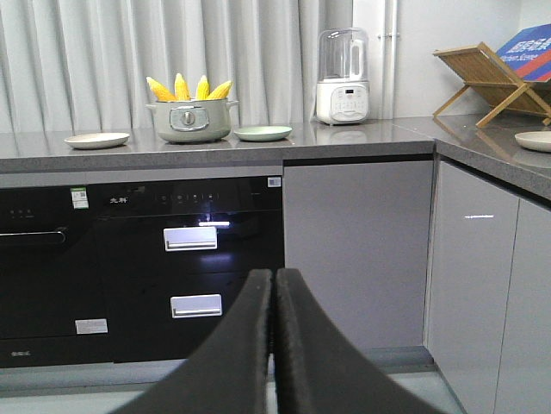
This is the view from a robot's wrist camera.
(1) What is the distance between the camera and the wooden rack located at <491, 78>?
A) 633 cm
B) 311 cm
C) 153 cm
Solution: C
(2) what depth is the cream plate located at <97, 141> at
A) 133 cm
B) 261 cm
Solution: A
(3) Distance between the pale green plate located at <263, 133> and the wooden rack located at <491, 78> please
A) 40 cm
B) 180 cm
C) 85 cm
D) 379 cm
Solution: C
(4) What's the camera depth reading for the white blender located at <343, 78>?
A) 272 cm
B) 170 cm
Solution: B
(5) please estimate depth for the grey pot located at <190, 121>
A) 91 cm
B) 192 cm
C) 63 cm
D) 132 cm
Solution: D
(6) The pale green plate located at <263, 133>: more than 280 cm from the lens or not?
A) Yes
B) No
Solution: B
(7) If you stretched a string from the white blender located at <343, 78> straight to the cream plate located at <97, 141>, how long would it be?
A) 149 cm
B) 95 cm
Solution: B
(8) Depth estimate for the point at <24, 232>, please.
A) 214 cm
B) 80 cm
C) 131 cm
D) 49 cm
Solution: C
